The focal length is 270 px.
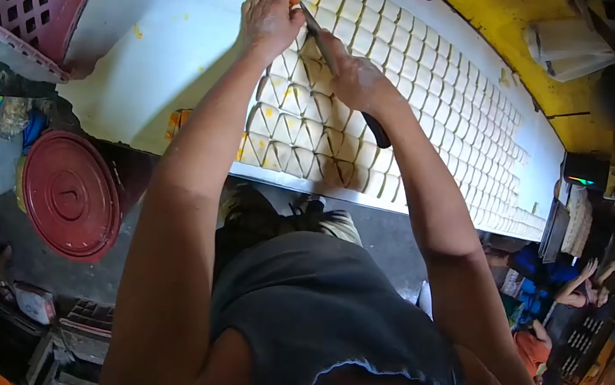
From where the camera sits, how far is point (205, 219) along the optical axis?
0.855 feet

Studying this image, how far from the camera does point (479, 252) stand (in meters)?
0.296

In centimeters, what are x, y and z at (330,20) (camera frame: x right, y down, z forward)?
(4.6, -31.3, 40.9)

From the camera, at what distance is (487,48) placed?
586mm

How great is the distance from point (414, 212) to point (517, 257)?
177.5 centimetres

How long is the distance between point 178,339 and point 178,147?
200mm

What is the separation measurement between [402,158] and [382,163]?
19.9 cm

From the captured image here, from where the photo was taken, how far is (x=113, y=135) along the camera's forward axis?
349 mm

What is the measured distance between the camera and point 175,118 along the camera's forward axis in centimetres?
36.7

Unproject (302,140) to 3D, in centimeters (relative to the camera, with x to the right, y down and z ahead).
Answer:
(-0.8, -9.1, 45.9)

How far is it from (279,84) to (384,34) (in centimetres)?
25.6

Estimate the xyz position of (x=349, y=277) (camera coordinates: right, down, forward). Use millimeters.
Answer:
(50, 103, 304)

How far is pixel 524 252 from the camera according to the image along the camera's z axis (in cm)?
140.5

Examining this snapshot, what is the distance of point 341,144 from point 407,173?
181 millimetres

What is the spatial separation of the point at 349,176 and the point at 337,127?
98 mm

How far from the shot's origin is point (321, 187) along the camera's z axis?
0.509m

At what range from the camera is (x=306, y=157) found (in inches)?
18.49

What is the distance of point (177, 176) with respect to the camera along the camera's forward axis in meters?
0.257
